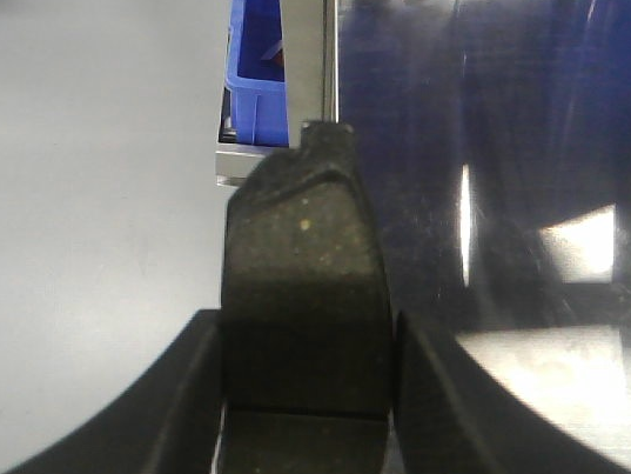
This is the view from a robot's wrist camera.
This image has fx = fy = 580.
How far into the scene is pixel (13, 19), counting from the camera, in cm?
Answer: 162.0
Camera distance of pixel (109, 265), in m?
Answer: 1.265
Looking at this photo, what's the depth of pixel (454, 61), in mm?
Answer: 478
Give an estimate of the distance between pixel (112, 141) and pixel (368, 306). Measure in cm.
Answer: 141.9
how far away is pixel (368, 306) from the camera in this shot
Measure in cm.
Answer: 11.3
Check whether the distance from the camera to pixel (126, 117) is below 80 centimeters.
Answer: No
